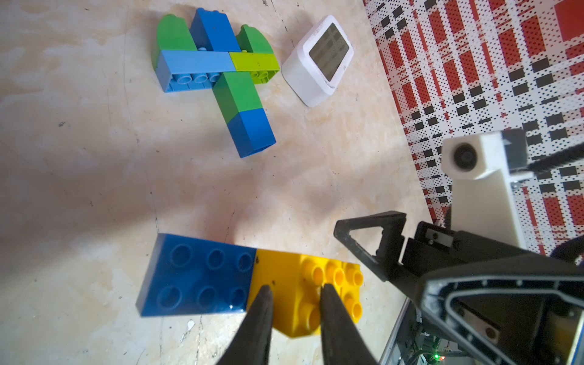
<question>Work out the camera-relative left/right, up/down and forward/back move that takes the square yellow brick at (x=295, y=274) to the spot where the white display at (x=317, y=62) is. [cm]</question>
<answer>3.0 cm right / 19.0 cm up / 18.8 cm forward.</answer>
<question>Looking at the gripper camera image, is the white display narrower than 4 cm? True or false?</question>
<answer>False.</answer>
